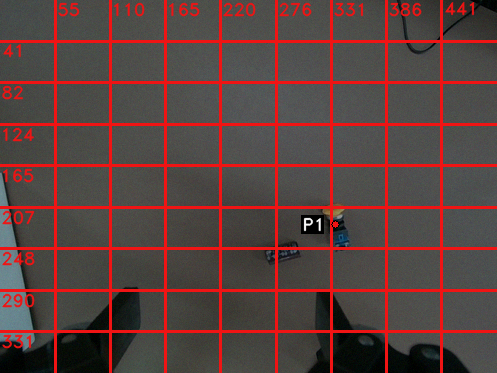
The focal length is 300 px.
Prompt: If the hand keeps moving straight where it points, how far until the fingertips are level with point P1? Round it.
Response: About 0.37 m along the axis.

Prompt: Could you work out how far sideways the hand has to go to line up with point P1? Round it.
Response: 0.17 m right, approximately.

